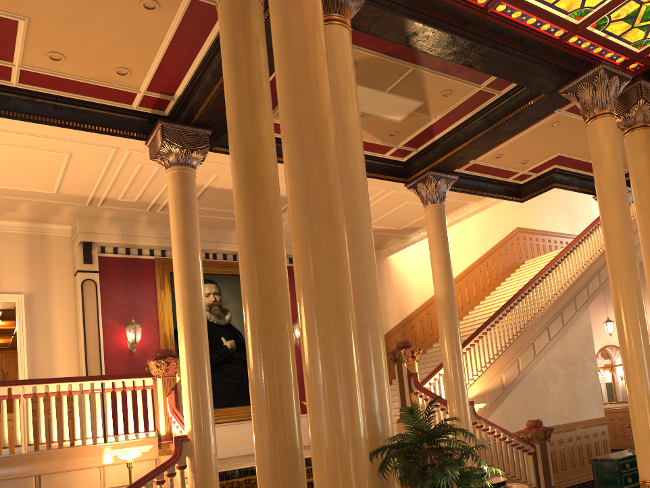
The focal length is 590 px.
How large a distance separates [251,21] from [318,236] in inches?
82.9

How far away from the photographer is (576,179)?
1152 centimetres

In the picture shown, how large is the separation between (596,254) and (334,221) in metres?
12.5

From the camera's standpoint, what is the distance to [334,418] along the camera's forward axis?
3.30m

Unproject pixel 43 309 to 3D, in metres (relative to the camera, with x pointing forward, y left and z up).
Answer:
(11.27, 5.16, -1.25)

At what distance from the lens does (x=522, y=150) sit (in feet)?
33.6

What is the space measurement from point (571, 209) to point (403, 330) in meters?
9.21

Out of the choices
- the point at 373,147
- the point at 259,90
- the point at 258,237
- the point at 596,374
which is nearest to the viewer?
the point at 258,237

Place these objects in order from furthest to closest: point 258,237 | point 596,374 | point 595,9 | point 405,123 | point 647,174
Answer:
1. point 596,374
2. point 405,123
3. point 647,174
4. point 595,9
5. point 258,237

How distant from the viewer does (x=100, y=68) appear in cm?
720

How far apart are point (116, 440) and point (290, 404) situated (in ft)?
26.7

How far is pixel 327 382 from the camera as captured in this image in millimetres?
3366

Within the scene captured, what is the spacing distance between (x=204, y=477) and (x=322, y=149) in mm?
4583

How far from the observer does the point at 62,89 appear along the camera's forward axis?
7.52m

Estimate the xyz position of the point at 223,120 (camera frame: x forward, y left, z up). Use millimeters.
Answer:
(7855, 1262, 1491)

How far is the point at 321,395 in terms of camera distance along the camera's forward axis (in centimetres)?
336

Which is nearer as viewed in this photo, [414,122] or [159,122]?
[159,122]

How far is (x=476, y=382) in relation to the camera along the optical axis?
36.1 feet

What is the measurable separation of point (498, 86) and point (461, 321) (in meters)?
9.20

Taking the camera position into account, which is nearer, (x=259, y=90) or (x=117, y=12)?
(x=259, y=90)

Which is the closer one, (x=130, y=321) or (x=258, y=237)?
(x=258, y=237)

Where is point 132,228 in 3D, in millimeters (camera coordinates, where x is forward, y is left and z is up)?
(11954, 3701, 258)

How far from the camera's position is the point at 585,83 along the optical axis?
7.45 m
